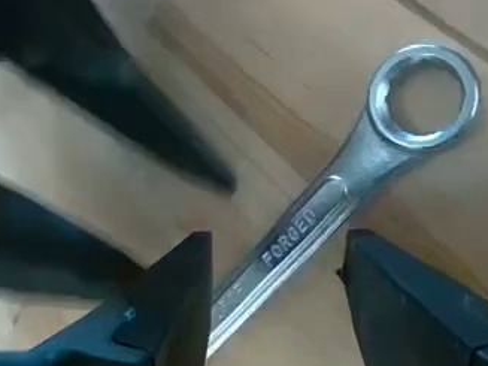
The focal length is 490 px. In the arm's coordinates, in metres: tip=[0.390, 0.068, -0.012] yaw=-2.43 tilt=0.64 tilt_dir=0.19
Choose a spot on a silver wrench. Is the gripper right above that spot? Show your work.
Silver wrench: pixel (294, 236)
Spot straight below the gripper: (300, 252)
Error right in the image ≈ -0.001 m
Error up in the image ≈ 0.003 m
Image right, in the arm's axes = (cos(yaw), sin(yaw)) = (cos(-2.43), sin(-2.43)) = (-0.757, -0.653)
Image up, in the arm's axes = (-sin(yaw), cos(yaw)) = (0.653, -0.757)
Move = error right × image right + error up × image up = -0.001 × (-0.757, -0.653) + 0.003 × (0.653, -0.757) = (0.003, -0.002) m
Goal = tip + move = (0.390, 0.068) + (0.003, -0.002) = (0.393, 0.066) m
Distance to move = √(0.003² + (-0.002)²) = 0.004 m
Lined up (within 0.02 m)? 0.004 < 0.02, so yes
